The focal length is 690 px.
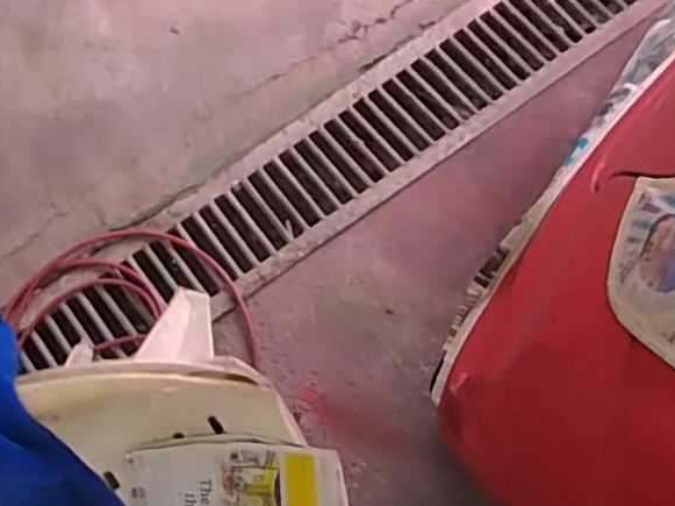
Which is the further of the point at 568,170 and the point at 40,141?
the point at 40,141

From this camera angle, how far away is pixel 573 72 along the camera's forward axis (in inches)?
70.29

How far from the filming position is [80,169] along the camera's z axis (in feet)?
5.451

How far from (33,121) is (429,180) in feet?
3.218

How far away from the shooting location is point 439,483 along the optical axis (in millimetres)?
1412

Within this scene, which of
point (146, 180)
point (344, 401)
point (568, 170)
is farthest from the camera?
point (146, 180)

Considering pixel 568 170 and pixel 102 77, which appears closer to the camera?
pixel 568 170

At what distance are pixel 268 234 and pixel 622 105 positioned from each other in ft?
2.597

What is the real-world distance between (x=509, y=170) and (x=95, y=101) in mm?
1025

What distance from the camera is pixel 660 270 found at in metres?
0.646

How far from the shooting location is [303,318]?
1557mm

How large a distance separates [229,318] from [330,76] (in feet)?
2.168

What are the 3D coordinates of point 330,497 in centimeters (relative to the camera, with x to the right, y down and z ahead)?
(-1.0, 31.2, 85.5)

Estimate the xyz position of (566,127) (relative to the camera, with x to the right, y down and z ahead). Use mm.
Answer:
(541, -293, 1715)

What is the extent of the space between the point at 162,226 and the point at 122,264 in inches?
5.15

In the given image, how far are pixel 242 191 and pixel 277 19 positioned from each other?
0.460m

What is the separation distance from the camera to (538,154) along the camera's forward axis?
1.704 meters

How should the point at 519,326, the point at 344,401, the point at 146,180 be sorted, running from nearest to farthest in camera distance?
the point at 519,326 → the point at 344,401 → the point at 146,180

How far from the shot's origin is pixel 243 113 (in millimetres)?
1720

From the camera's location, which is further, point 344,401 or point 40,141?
point 40,141

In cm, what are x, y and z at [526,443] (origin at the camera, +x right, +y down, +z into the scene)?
(25.2, 25.7, 92.0)

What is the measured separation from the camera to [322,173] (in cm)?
169.7

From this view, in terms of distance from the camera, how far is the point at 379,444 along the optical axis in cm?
144.7
